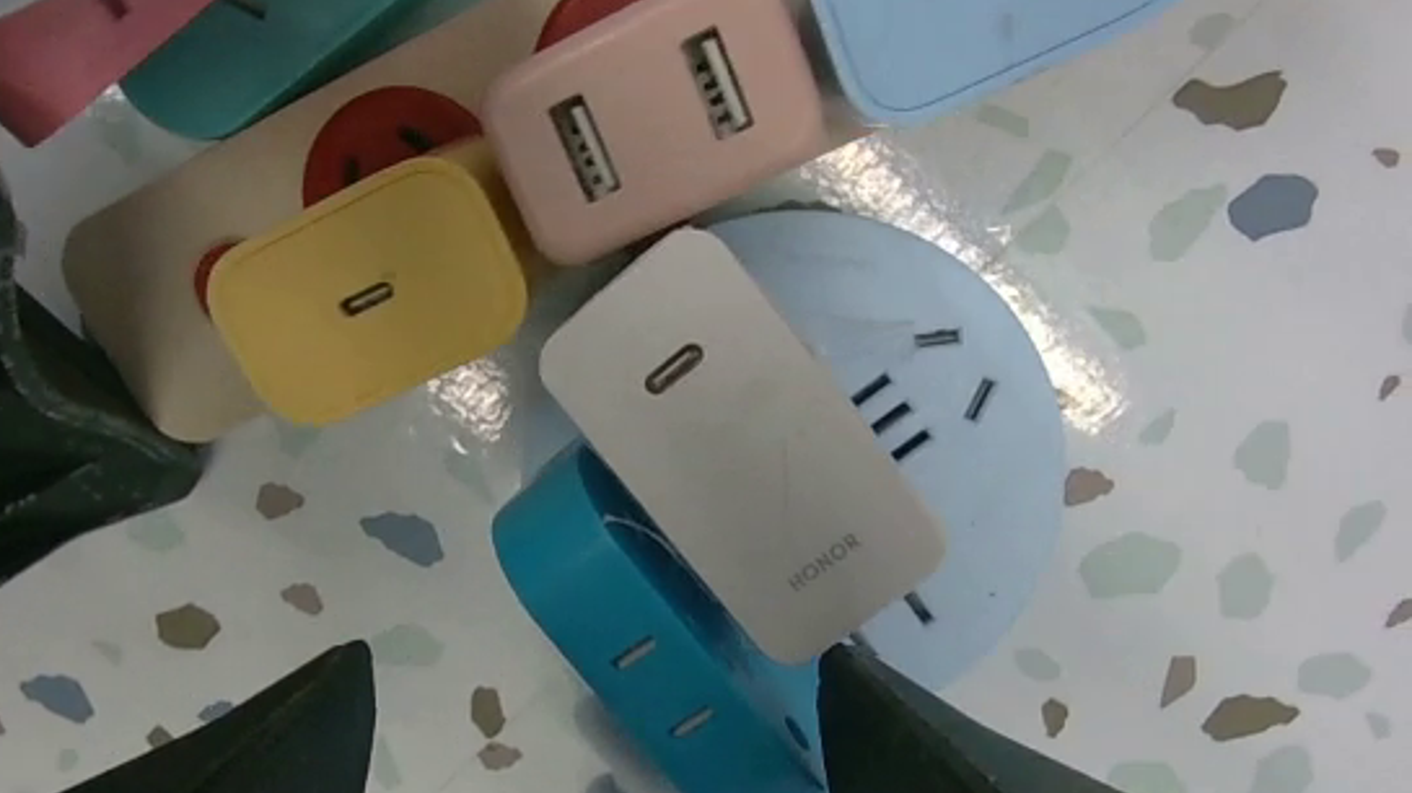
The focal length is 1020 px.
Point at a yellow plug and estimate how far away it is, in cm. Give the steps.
Location: (389, 286)
Endpoints: (235, 354), (517, 224)
Size in pixels = sqrt((517 - 235)^2 + (354 - 224)^2) = 311 px
True size ≈ 4.4 cm
Distance = focal length * true size / size in pixels = 1020 * 4.4 / 311 = 14.4 cm
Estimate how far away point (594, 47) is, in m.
0.123
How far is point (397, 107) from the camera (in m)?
0.166
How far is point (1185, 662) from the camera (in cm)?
22.9
